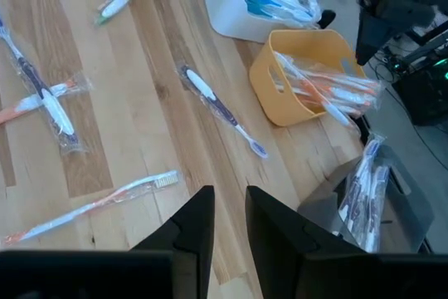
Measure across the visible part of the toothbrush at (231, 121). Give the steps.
Actual size ≈ 18.9 cm
Edge pixels: (183, 66), (264, 158)
Apparent size = √((264 − 183)² + (158 − 66)²) = 123 px
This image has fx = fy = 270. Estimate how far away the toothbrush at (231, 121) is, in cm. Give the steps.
Distance = focal length × actual size ÷ apparent size = 270 × 18.9 ÷ 123 = 41.5 cm
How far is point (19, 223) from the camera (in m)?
0.257
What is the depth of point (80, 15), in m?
0.365
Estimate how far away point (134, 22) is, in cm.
40.2
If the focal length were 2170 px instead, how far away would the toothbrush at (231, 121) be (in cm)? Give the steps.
Distance = focal length × actual size ÷ apparent size = 2170 × 18.9 ÷ 123 = 333.4 cm
